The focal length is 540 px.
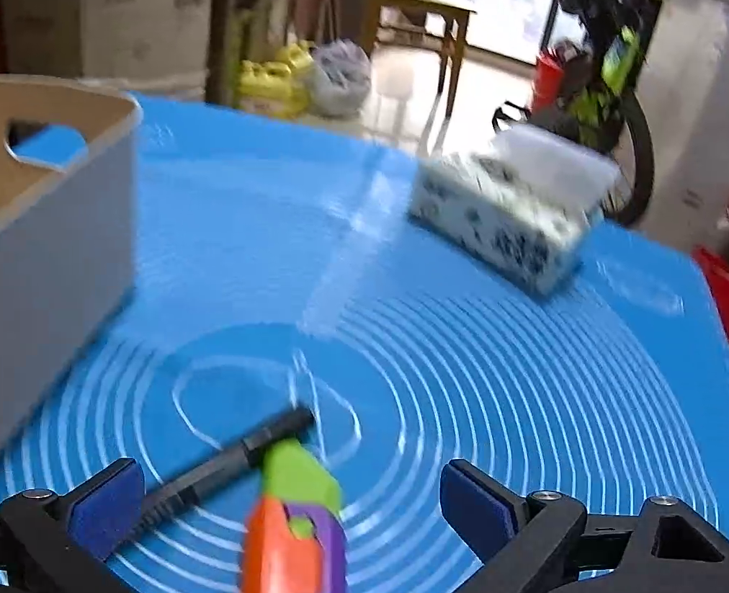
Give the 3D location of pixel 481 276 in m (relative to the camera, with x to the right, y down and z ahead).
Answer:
(0.086, -0.015, 0.388)

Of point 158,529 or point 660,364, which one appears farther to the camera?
point 660,364

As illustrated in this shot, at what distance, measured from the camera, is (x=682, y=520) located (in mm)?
79

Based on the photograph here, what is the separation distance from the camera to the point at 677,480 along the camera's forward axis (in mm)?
273

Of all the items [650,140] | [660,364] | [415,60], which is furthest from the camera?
[415,60]

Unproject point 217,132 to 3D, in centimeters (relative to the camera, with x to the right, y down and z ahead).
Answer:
(-13.8, -16.1, 49.4)

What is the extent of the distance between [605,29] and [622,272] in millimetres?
508

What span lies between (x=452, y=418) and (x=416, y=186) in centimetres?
20.0

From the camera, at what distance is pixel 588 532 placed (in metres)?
0.086

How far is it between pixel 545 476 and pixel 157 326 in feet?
0.755

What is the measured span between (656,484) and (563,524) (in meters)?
0.243

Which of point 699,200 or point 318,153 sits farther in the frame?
point 699,200

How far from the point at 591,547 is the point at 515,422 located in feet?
0.683

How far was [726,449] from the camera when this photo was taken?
301 millimetres

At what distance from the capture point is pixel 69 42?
0.773m

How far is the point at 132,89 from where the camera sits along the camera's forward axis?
940 millimetres

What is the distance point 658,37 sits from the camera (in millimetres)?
1425

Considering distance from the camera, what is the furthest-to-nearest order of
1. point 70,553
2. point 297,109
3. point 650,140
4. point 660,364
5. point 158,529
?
1. point 297,109
2. point 650,140
3. point 660,364
4. point 158,529
5. point 70,553

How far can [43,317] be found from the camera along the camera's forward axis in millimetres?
211

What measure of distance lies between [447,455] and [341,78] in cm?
158.2

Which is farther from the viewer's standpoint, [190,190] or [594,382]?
[190,190]

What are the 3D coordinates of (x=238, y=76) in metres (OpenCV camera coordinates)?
(-0.321, -0.593, 1.328)

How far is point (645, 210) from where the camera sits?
1.272m
